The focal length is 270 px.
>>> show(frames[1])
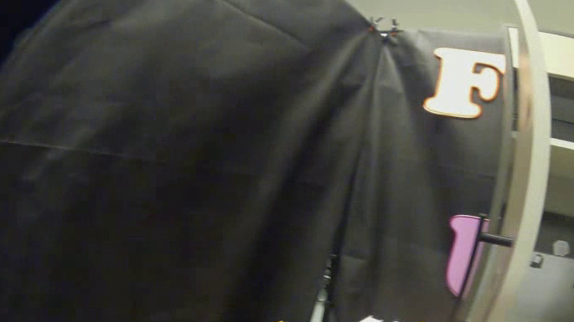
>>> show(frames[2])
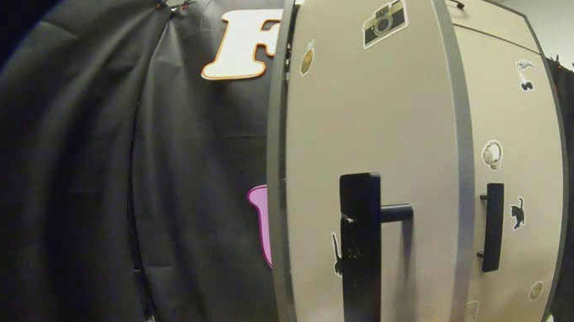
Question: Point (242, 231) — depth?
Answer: About 640 mm.

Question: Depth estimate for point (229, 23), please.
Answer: About 695 mm.

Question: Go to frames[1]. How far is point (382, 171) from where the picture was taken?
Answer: About 739 mm.

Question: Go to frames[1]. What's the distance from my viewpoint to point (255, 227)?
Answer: About 568 mm.

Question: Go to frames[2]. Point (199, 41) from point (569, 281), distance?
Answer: About 1602 mm.

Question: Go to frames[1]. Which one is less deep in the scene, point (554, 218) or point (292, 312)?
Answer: Point (554, 218).

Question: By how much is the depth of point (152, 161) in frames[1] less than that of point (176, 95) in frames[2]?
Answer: 254 mm.

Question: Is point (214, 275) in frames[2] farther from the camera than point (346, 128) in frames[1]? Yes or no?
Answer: No.

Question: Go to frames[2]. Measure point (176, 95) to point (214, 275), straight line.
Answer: About 537 mm.

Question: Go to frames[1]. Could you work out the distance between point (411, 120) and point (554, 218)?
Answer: About 524 mm.

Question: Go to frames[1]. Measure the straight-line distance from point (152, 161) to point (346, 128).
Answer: About 518 mm.

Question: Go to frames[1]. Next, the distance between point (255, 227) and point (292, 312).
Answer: About 335 mm.

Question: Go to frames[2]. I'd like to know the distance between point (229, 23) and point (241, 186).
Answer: About 543 mm.

